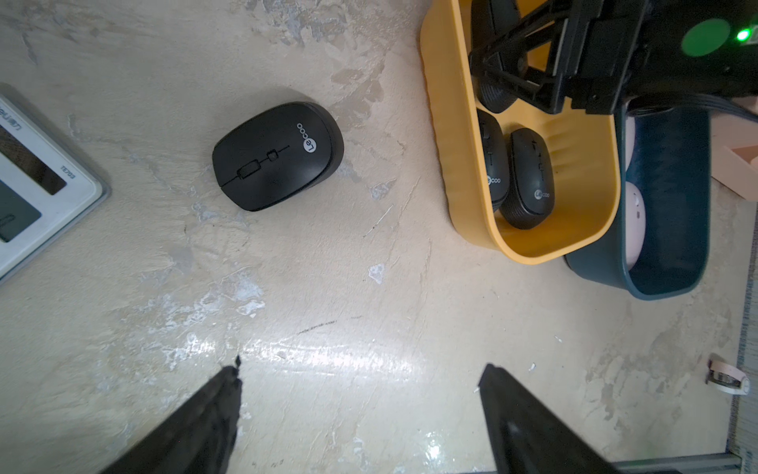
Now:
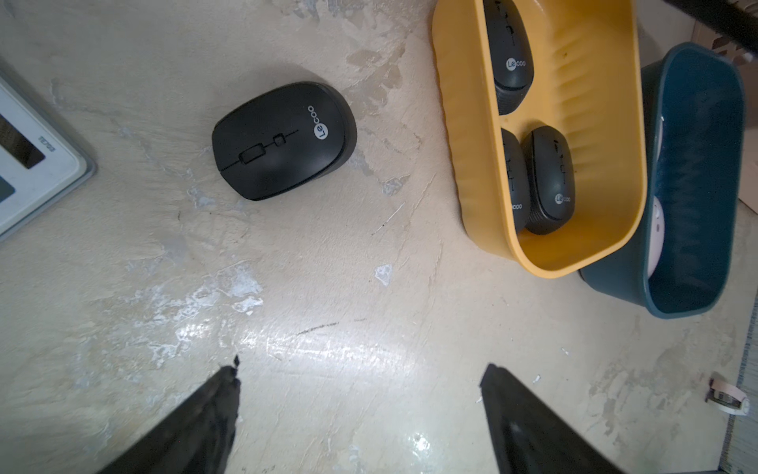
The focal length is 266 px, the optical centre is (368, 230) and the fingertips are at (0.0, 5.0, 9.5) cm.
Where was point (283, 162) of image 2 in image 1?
[277, 175]
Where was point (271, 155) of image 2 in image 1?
[266, 169]
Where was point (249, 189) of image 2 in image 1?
[247, 201]
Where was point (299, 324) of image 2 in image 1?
[300, 324]
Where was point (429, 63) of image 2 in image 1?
[410, 74]
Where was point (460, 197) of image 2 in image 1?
[447, 193]
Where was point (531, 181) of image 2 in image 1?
[512, 178]
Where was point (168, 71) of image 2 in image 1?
[171, 101]
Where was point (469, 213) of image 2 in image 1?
[455, 207]
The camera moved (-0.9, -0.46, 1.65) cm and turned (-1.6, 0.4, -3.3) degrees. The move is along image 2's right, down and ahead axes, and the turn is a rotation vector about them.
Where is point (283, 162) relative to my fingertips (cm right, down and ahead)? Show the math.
Match in image 1: (277, 175)
Lens distortion: small
Without the rotation = (277, 175) rotated by (1.6, -0.4, 3.3) degrees = (278, 162)
Disparity in x = 278 - 283 = -5 px, too small to triangulate
Depth: about 16.8 cm
Right of the camera: about -5.4 cm
Down from the camera: about -4.0 cm
From the fingertips = (right, down, depth) - fingertips = (-5.4, -4.0, 16.8) - (0.0, 5.0, 9.5) = (-5.4, -9.0, 7.3) cm
Would the fingertips close on that exact spot? no
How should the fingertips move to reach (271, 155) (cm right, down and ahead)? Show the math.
Match in image 1: (266, 169)
Lens distortion: small
Without the rotation = (266, 169) rotated by (1.6, -0.4, 3.3) degrees = (267, 155)
Disparity in x = 267 - 271 = -4 px, too small to triangulate
Depth: about 16.6 cm
Right of the camera: about -6.0 cm
Down from the camera: about -4.4 cm
From the fingertips = (right, down, depth) - fingertips = (-6.0, -4.4, 16.6) - (0.0, 5.0, 9.5) = (-6.0, -9.4, 7.1) cm
Would the fingertips close on that exact spot? no
